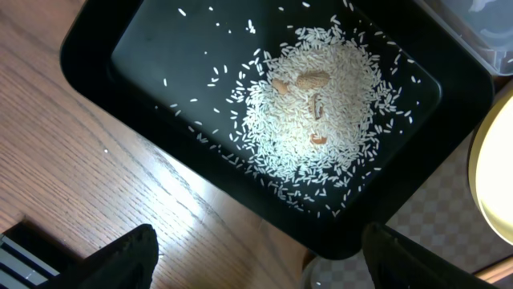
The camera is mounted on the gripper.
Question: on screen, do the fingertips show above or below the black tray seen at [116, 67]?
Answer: below

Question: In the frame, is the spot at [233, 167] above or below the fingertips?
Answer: above

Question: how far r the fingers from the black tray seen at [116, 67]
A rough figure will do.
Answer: 8 inches

